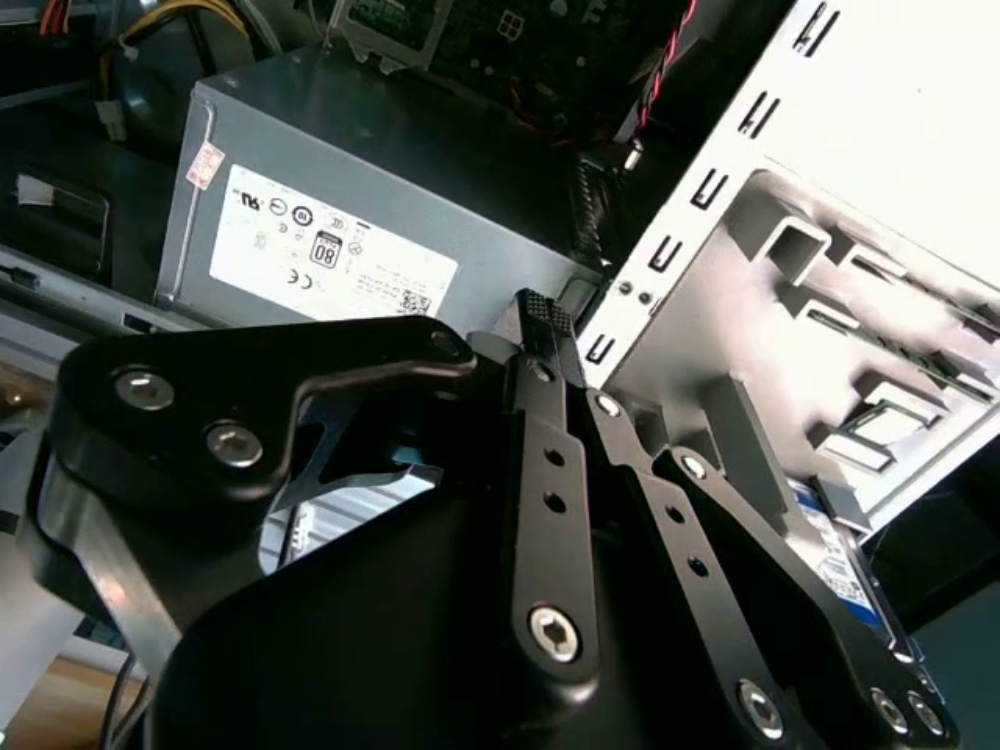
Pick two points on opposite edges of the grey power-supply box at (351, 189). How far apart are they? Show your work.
Real size ≈ 14.5 cm
Endpoints: (177, 183), (569, 198)
Apparent size = sqrt((569 - 177)^2 + (198 - 183)^2) = 392 px
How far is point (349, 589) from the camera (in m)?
0.067
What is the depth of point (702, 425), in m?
0.424
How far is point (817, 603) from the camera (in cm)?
9.1
